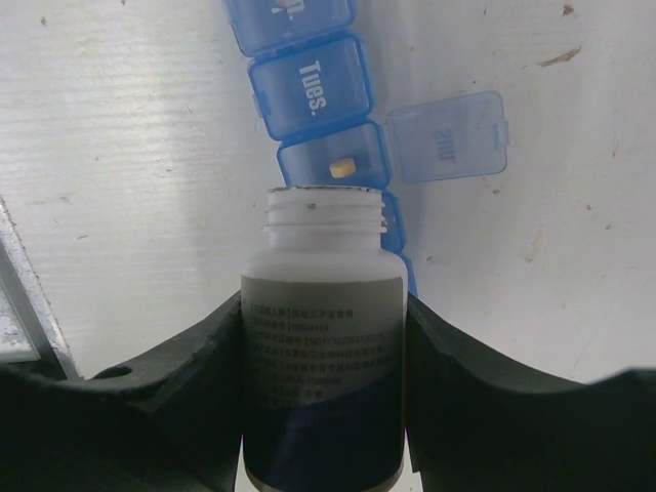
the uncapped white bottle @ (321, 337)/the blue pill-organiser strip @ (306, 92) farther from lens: the blue pill-organiser strip
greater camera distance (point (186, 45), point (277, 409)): point (186, 45)
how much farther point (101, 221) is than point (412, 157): 2.9 centimetres
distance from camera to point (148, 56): 14.5 centimetres
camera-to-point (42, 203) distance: 16.7 centimetres
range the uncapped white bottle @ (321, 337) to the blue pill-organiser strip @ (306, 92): 8.2 centimetres
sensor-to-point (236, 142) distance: 16.2 centimetres
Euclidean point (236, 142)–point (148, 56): 4.3 centimetres
